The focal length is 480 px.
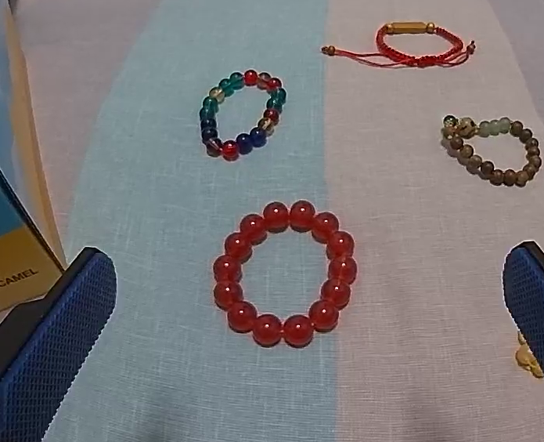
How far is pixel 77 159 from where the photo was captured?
27.9 cm

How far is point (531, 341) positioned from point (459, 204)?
162mm

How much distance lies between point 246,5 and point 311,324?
282 mm

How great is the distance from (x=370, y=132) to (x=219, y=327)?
0.145 metres

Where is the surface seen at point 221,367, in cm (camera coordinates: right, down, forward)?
(-2.3, 6.6, 20.9)

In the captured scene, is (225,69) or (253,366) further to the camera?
(225,69)

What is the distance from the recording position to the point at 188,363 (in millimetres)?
210

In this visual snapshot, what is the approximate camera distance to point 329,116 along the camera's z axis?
0.289 metres

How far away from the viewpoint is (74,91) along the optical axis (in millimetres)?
318

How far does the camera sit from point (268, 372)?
0.206 meters

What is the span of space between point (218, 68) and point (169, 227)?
5.20 inches

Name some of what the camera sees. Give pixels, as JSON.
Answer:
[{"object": "red bead bracelet", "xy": [283, 273]}, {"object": "brown wooden bracelet", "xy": [491, 148]}, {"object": "multicolour bracelet", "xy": [243, 114]}]

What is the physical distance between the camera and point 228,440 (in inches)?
7.47

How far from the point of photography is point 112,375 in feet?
0.676

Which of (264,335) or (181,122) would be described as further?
(181,122)

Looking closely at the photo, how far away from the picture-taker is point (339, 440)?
0.614 ft

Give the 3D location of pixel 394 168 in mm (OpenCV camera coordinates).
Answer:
(69, -28, 264)

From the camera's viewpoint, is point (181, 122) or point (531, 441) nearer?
point (531, 441)
